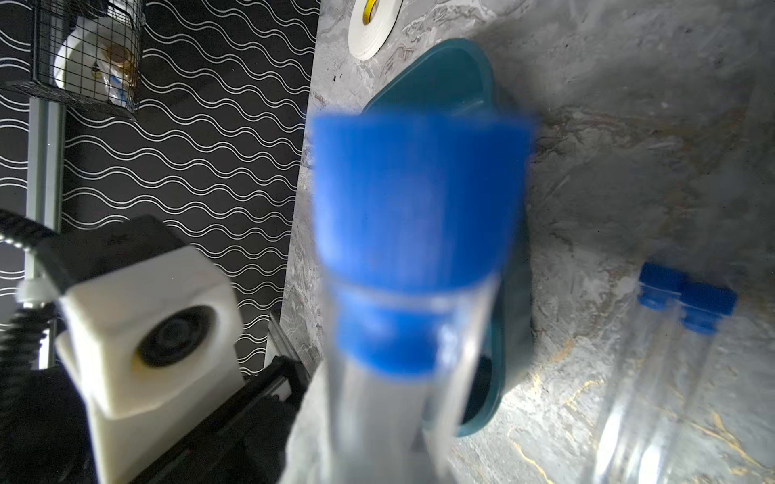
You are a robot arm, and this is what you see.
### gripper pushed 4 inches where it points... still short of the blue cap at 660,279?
no

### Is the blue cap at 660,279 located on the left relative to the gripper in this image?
no

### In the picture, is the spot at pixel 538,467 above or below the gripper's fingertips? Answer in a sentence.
The spot at pixel 538,467 appears below the gripper's fingertips in the picture.

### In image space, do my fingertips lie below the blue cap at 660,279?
Yes.

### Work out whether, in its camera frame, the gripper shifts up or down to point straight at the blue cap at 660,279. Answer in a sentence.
In the camera picture, the jaws need to travel toward the blue cap at 660,279 by going up.

